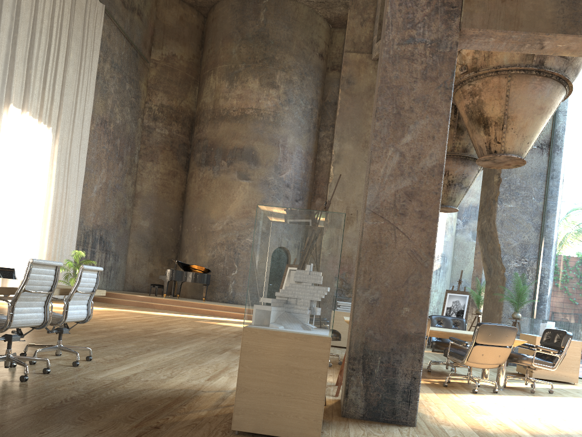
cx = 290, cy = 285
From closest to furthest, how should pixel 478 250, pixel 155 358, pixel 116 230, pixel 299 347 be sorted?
pixel 299 347, pixel 155 358, pixel 478 250, pixel 116 230

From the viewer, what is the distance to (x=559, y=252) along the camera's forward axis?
95.1ft

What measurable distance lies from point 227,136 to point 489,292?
11.1 metres

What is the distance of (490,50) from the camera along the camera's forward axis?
443 centimetres

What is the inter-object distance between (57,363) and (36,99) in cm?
950

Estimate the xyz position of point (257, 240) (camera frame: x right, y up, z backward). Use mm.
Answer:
(-3039, 4173, -45647)

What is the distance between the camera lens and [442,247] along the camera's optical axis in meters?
18.0

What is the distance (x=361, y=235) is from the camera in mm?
4203

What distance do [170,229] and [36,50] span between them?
841 cm

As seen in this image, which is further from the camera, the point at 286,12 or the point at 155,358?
the point at 286,12

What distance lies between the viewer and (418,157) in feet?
13.7

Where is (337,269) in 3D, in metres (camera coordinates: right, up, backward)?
(5.50, 1.89, -58.62)

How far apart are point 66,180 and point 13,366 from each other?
1033cm

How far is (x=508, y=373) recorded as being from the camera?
8803 millimetres

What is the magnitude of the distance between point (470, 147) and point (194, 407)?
35.9 feet

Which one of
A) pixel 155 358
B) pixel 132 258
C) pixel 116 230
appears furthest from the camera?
pixel 132 258

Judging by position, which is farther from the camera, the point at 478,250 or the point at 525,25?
the point at 478,250

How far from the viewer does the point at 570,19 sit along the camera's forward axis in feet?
13.4

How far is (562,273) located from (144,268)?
75.0ft

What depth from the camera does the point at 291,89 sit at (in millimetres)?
18302

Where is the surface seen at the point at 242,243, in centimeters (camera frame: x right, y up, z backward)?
(-172, 152, -1792)

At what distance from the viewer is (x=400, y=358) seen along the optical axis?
4.14 meters
